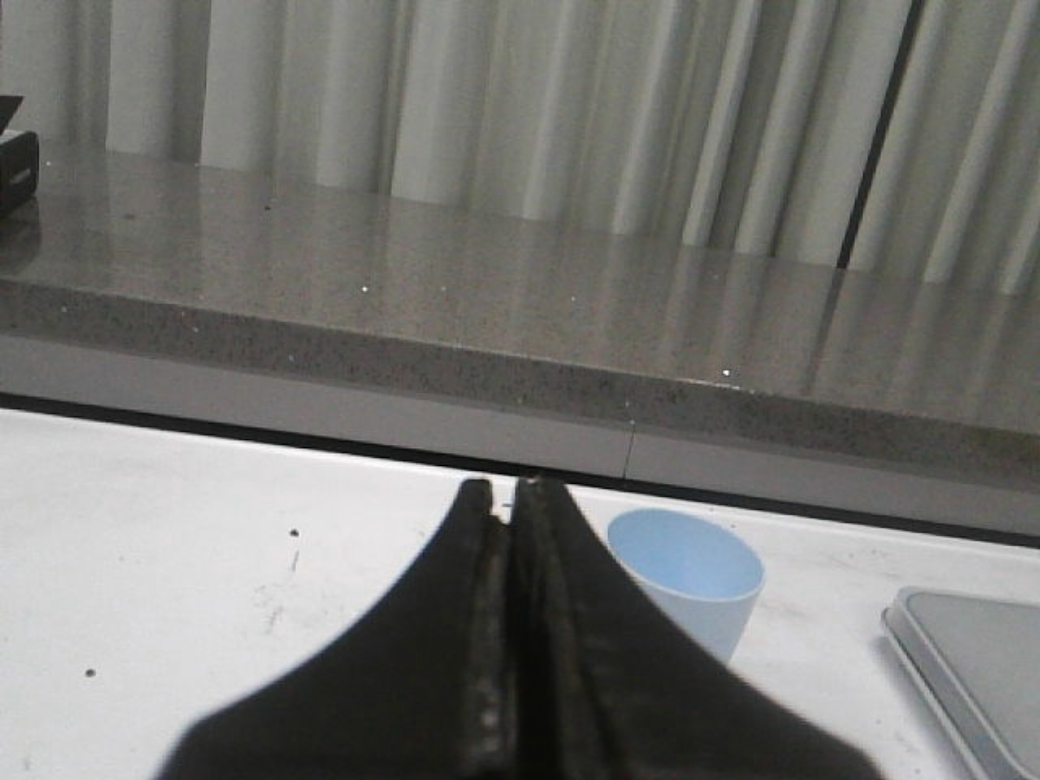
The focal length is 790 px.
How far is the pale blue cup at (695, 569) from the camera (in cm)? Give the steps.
Actual size ≈ 7.9 cm
Endpoints: (632, 512), (748, 618)
Apparent size = √((748 − 632)² + (618 − 512)²) = 157 px
Depth = focal length × actual size / apparent size = 790 × 7.9 / 157 = 39.8 cm
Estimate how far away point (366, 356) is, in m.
0.575
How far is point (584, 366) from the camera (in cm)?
57.6
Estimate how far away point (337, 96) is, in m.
1.120
